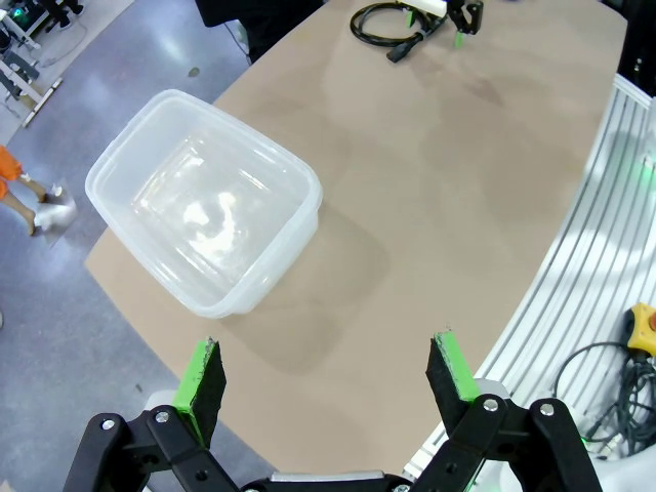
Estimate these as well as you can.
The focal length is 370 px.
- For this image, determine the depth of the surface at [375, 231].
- Roughly 49.9 centimeters
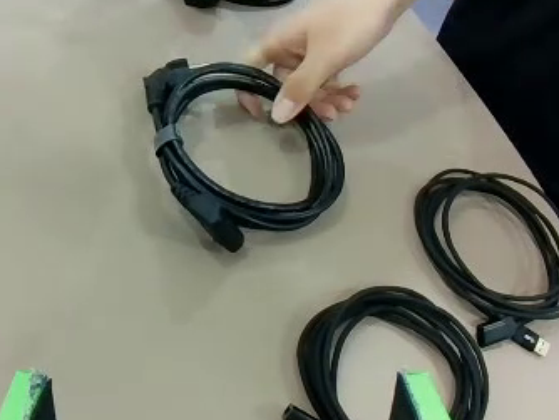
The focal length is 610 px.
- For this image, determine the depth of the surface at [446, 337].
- Roughly 41.4 centimeters
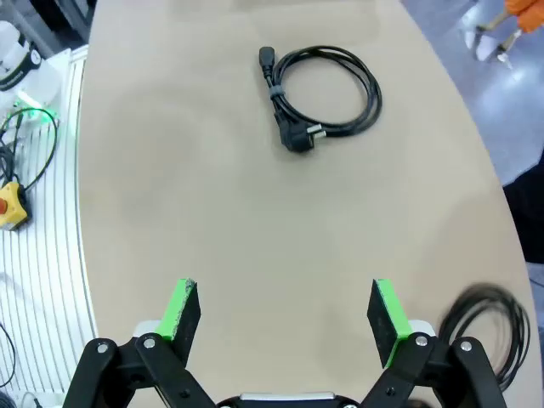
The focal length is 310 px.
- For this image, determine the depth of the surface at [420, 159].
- Roughly 38.0 centimeters
